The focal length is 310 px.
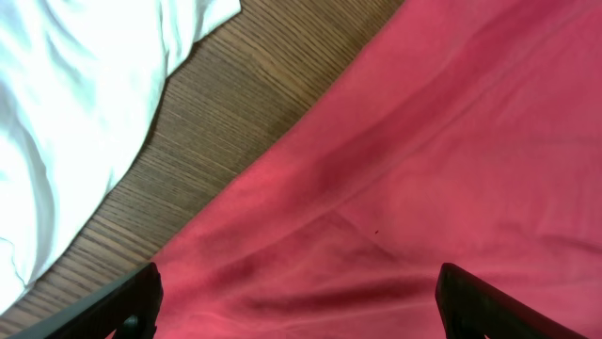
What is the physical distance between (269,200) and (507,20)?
0.20 metres

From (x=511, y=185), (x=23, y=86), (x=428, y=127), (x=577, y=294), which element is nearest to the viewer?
(x=23, y=86)

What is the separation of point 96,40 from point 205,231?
120 mm

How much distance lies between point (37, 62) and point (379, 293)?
254 mm

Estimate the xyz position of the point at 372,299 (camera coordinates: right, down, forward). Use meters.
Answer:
(0.054, 0.099, 0.233)

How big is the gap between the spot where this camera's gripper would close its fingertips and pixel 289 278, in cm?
12.9

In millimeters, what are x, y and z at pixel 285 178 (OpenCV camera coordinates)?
(-10, 5, 197)

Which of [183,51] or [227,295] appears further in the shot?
[227,295]

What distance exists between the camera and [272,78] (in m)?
0.18

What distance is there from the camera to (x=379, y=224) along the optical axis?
0.22 m

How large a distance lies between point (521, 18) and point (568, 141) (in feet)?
0.35

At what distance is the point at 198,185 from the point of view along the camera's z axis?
7.35 inches

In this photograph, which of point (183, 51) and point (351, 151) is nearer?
point (183, 51)

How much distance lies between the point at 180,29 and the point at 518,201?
269 mm

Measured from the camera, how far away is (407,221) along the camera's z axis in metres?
0.22

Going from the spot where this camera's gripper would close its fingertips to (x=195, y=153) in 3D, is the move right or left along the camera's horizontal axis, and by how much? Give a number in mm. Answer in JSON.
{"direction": "left", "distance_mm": 62}

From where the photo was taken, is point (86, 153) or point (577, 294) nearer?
point (86, 153)

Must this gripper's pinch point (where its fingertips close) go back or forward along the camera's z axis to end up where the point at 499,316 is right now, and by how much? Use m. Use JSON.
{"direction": "back", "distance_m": 0.029}

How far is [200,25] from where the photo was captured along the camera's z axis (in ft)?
0.53

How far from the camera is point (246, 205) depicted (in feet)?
0.64

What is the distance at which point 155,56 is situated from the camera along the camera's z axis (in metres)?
0.16

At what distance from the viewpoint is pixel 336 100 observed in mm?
191

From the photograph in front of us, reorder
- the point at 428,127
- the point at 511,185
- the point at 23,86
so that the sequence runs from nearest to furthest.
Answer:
the point at 23,86
the point at 428,127
the point at 511,185

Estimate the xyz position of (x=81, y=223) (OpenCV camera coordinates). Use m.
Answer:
(-0.127, 0.031, 0.174)

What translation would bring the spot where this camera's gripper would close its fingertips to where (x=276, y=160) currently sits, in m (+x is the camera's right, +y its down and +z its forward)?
(-0.015, -0.040, 0.097)

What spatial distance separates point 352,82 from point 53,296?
0.23 meters

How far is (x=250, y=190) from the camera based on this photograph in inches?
7.65
